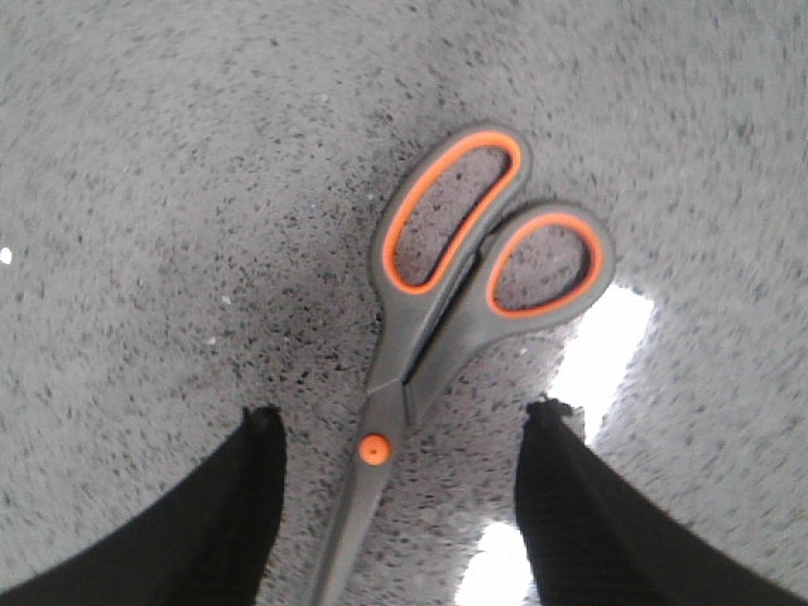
<question>In this picture, the scissors at (442, 318) is left of the gripper or right?
1. left
2. right</question>
<answer>2</answer>
<question>How far should the hand move laterally to line up with the orange pivot at (374, 447) in centimeters?</question>
<answer>0.9 centimeters left</answer>
